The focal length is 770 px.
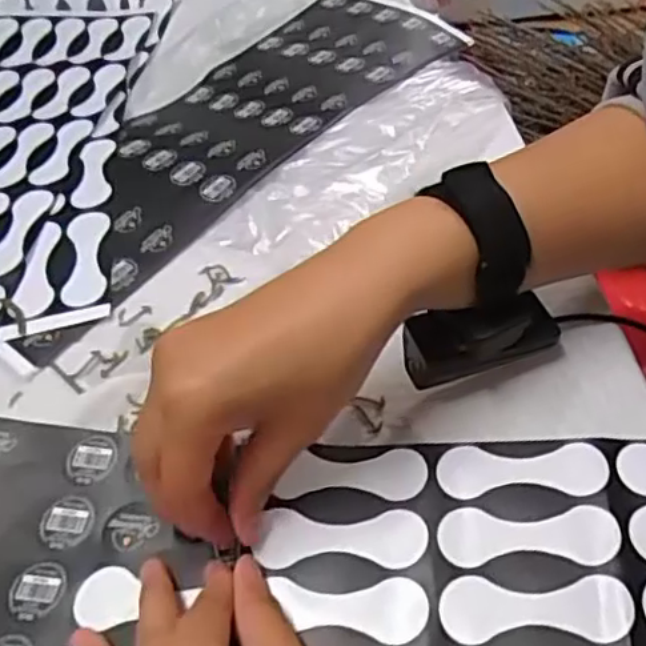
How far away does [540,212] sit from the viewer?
1.080ft

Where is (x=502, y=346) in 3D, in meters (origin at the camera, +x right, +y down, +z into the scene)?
(0.084, 0.010, 0.349)

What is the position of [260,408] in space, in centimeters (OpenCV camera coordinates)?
(-2.2, 3.0, 29.6)

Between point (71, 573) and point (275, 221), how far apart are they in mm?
207

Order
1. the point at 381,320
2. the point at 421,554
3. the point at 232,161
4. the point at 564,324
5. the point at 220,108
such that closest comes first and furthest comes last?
the point at 381,320, the point at 421,554, the point at 564,324, the point at 232,161, the point at 220,108

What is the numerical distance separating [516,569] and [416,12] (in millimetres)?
459

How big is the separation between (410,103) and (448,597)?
315mm

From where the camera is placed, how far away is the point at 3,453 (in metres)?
0.39

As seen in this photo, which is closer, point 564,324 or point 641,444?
point 641,444

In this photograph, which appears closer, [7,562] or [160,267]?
[7,562]

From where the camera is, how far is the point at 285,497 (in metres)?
0.35

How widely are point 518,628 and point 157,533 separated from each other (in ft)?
0.52

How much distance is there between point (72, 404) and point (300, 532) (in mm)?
137

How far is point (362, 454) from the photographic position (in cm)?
36.3

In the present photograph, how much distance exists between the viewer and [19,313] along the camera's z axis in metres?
0.44

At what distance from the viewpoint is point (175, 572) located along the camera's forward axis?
1.134ft

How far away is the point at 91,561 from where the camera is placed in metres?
0.35

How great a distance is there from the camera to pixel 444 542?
33.1 centimetres

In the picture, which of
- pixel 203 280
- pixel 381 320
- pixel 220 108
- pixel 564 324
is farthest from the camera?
pixel 220 108

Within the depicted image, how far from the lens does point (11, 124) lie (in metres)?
0.57

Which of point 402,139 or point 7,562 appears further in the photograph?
point 402,139

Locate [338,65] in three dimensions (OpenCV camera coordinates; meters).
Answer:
(0.013, -0.195, 0.562)

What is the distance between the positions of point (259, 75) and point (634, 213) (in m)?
0.34
